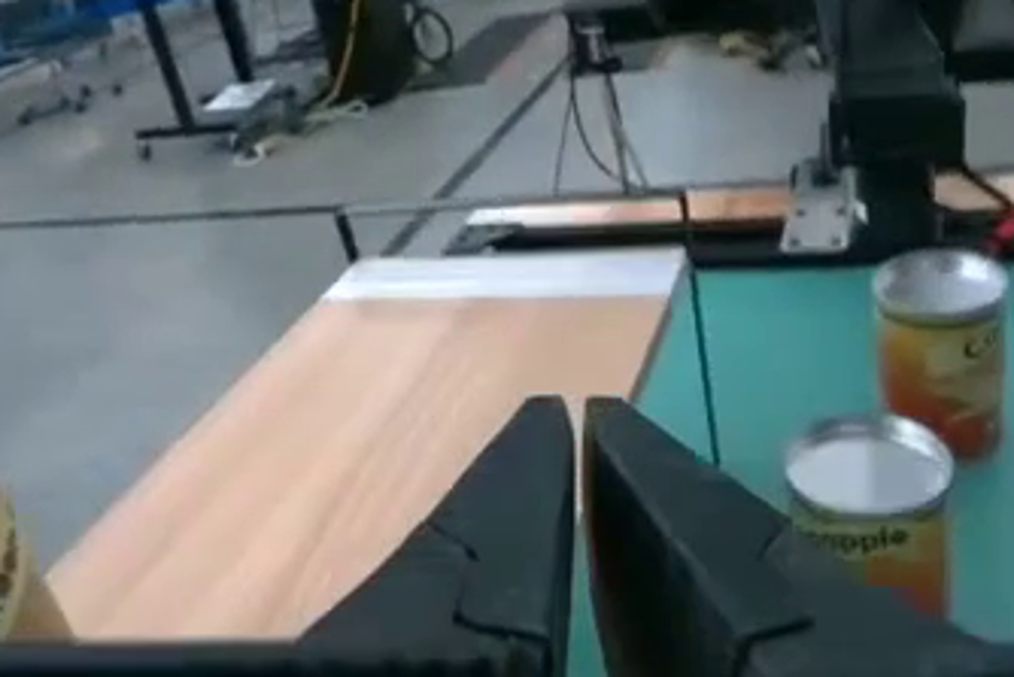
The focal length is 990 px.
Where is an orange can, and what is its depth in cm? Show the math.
Pixel: (939, 286)
Edge pixels: (878, 355), (1003, 355)
Size in pixels = 1003 - 878 = 125 px
Real size ≈ 6.2 cm
Distance from the camera = focal length * real size / size in pixels = 990 * 6.2 / 125 = 49.1 cm
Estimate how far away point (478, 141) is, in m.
3.840
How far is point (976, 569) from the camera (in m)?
0.465
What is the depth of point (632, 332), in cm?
44.3
